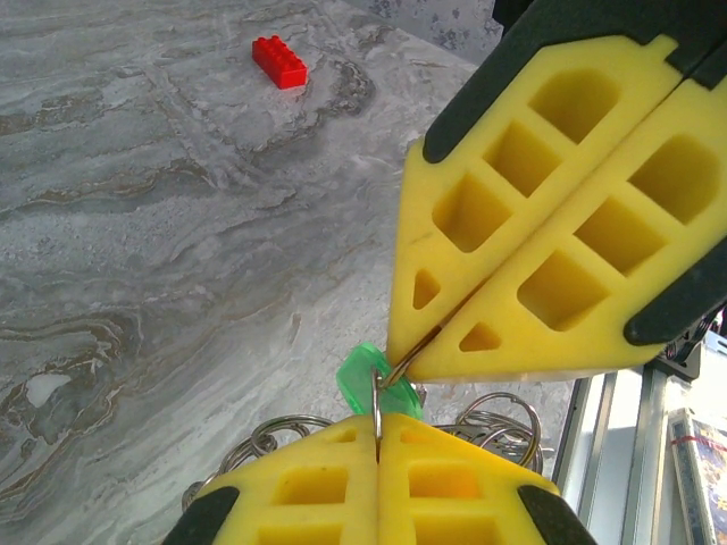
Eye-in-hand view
The red block near (276, 59) — how wide is it in reality?
Options: 0.8 in | 2.3 in | 1.3 in
Answer: 1.3 in
In the real world, how long is the red block near (276, 59)?
Options: 1.2 in | 2.7 in
Answer: 2.7 in
Next: the red block near (276, 59) or the green tag near (400, 397), which is closer to the camera?
Options: the red block | the green tag
Answer: the green tag
